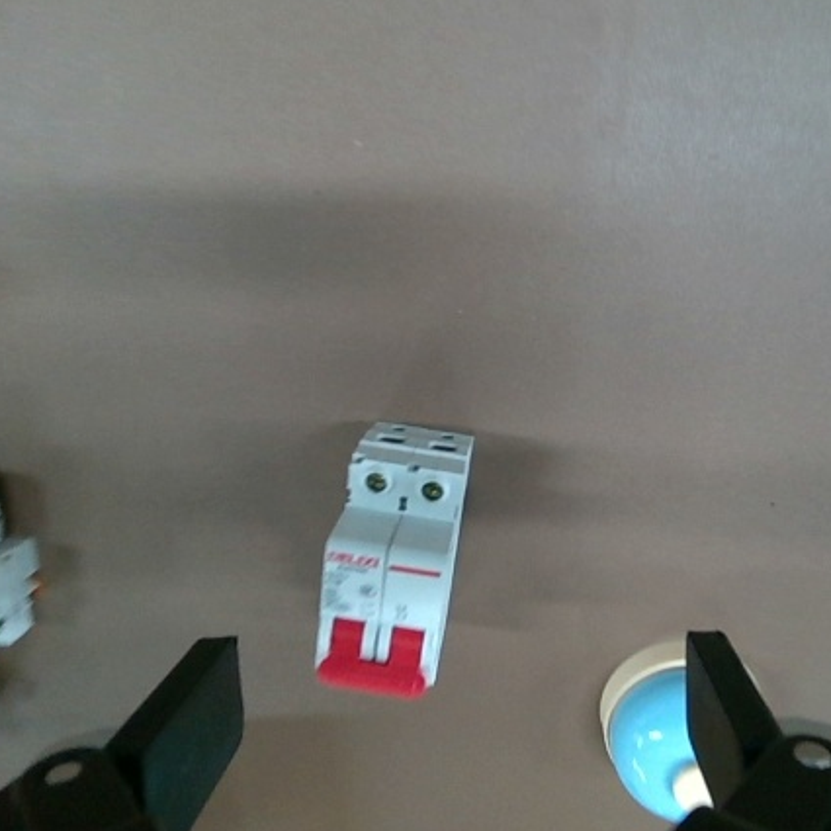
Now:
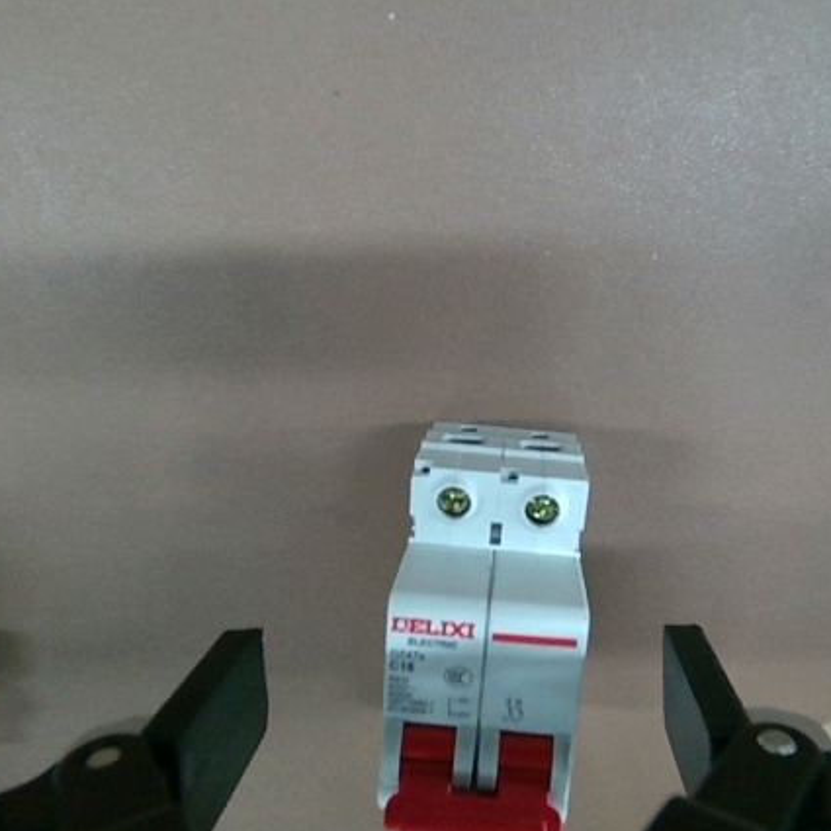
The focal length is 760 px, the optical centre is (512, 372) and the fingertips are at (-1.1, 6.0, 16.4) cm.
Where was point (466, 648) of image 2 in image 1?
[373, 573]
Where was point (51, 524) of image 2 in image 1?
[104, 474]
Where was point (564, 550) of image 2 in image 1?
[445, 517]
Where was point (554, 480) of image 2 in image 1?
[442, 472]
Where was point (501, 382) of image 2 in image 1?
[424, 398]
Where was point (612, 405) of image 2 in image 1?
[501, 417]
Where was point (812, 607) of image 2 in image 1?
[636, 567]
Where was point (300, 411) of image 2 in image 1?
[282, 408]
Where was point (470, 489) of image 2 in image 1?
[387, 475]
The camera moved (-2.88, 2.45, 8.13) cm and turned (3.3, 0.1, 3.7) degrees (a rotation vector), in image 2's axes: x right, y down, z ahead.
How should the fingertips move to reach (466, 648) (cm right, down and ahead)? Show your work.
In image 1: (373, 573)
Lens distortion: small
Without the rotation = (373, 573) rotated by (-3.3, -0.1, -3.7) degrees = (384, 629)
Parallax in x = 384 - 466 = -82 px
Pixels from centre = 384 - 512 = -128 px
Depth = (focal length * move right - pixels from centre * move ahead) / parallax = (760 * (-2.88) - (-128) * 8.13) / (-82) = (-2188.8 - (-1040.64)) / (-82) = -1148.16 / (-82) = 14.0 cm
Right of the camera = (x - centre x) * depth / focal length = (466 - 512) * 14.0 / 760 = -0.8 cm
Down from the camera = (y - centre y) * depth / focal length = (648 - 372) * 14.0 / 760 = 5.1 cm
From the fingertips = (right, down, depth) - fingertips = (-0.8, 5.1, 14.0) - (-1.1, 6.0, 16.4) = (0.3, -0.9, -2.4) cm
Between the fingers? maybe
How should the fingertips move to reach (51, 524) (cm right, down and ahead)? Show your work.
In image 1: (104, 474)
Lens distortion: small
Without the rotation = (104, 474) rotated by (-3.3, -0.1, -3.7) degrees = (107, 546)
Parallax in x = 107 - 51 = 56 px
Pixels from centre = 107 - 512 = -405 px
Depth = (focal length * move right - pixels from centre * move ahead) / parallax = (760 * (-2.88) - (-405) * 8.13) / 56 = (-2188.8 - (-3292.65)) / 56 = 1103.85 / 56 = 19.7 cm
Right of the camera = (x - centre x) * depth / focal length = (51 - 512) * 19.7 / 760 = -11.9 cm
Down from the camera = (y - centre y) * depth / focal length = (524 - 372) * 19.7 / 760 = 3.9 cm
From the fingertips = (right, down, depth) - fingertips = (-11.9, 3.9, 19.7) - (-1.1, 6.0, 16.4) = (-10.8, -2.1, 3.3) cm
Between the fingers? no
